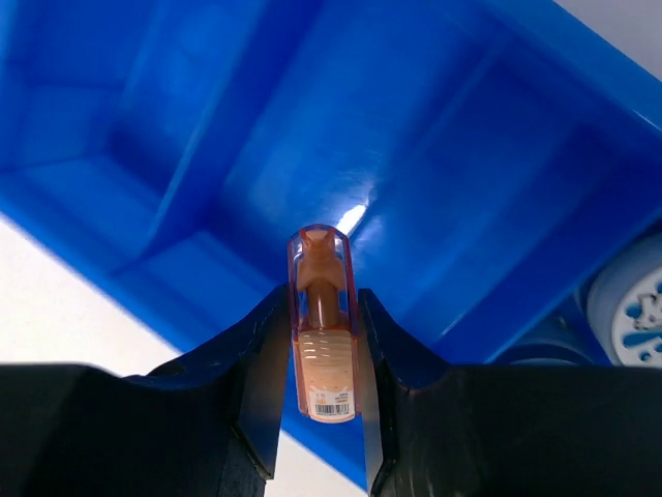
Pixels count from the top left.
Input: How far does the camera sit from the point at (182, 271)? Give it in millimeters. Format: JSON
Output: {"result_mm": 225}
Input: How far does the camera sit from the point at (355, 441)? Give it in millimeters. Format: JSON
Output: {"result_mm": 203}
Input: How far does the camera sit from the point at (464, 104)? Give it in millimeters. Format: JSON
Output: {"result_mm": 200}
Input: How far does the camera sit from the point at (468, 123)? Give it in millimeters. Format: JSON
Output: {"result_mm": 202}
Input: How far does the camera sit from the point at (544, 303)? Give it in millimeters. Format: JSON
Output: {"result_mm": 170}
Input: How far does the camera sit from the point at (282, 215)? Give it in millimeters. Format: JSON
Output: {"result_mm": 246}
